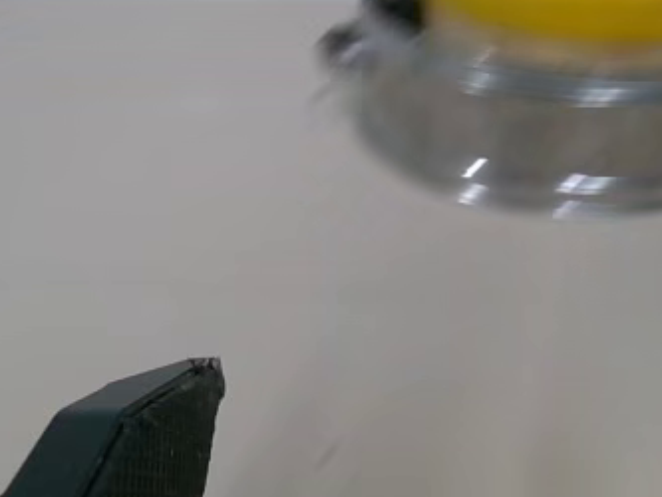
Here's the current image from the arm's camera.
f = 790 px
Operator: Of the spot at (499, 257) and the spot at (122, 388), which sits deeper in the scene?
Robot: The farther one is the spot at (499, 257).
Operator: Of the spot at (525, 382) and the spot at (315, 100), which sits deeper in the scene?
Robot: The farther one is the spot at (315, 100).
Operator: Of the spot at (569, 406) and the spot at (653, 20), which sits deeper in the scene?
Robot: The farther one is the spot at (653, 20).
Operator: Estimate the camera's range to the spot at (307, 146). (Unit: cm)
Robot: 40.8 cm, roughly.
Operator: Taking depth into account, what's the distance between the spot at (653, 20) and the spot at (122, 388) (cm)?
Robot: Roughly 30.7 cm in a straight line.
